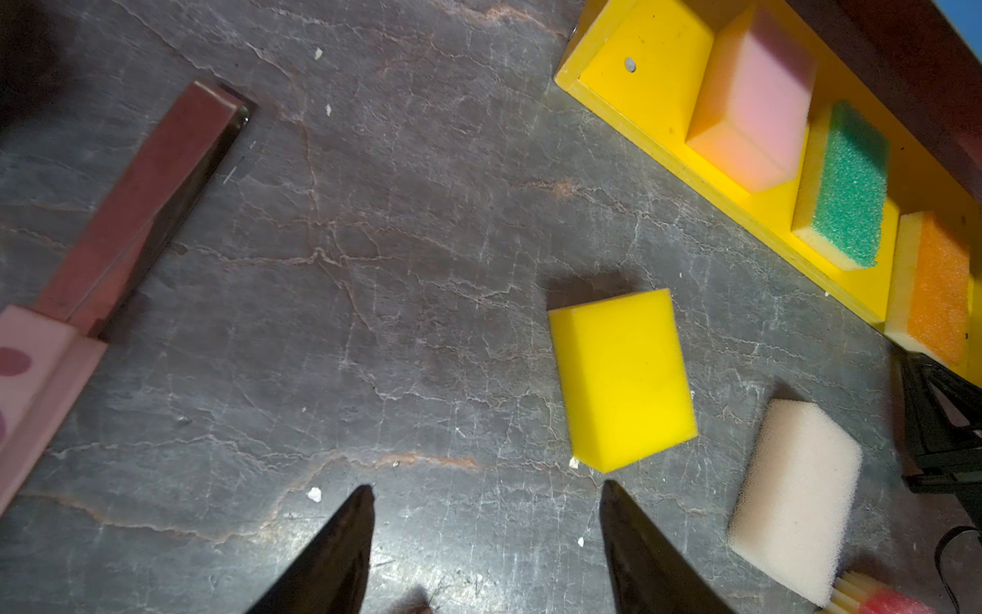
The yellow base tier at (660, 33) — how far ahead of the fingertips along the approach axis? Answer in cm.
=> Approximately 24.3 cm.
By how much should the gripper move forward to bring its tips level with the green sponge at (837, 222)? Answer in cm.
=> Approximately 20.0 cm.
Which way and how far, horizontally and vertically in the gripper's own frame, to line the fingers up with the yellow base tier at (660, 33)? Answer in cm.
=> Right by 12.9 cm; up by 14.0 cm.
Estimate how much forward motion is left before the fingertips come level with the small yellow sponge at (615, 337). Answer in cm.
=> Approximately 10.3 cm.
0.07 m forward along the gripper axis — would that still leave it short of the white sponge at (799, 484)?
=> Yes.
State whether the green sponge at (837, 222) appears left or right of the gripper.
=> Right.
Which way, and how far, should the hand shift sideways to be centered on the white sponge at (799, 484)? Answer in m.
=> Right by 0.215 m.
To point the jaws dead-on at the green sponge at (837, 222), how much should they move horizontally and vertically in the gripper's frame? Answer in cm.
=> Right by 27.3 cm; up by 2.1 cm.
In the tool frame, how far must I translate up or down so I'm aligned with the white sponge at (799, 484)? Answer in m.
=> Down by 0.121 m.
